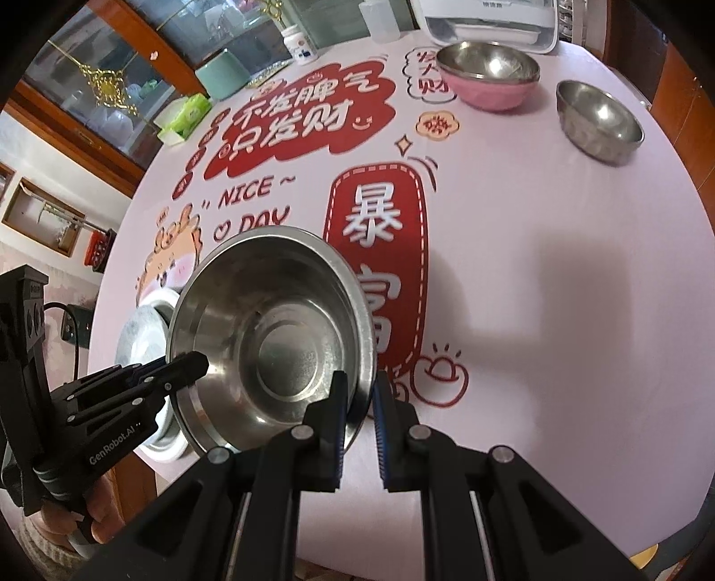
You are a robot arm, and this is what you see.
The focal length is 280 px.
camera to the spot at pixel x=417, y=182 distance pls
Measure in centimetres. 23.8 centimetres
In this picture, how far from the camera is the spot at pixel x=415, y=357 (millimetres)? 199 millimetres
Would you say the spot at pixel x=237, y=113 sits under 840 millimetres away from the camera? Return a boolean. True
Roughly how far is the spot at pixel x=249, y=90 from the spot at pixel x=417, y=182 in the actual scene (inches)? 21.2 inches
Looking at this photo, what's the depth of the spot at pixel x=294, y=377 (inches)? 6.9 inches
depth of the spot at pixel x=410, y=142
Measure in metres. 0.254 metres
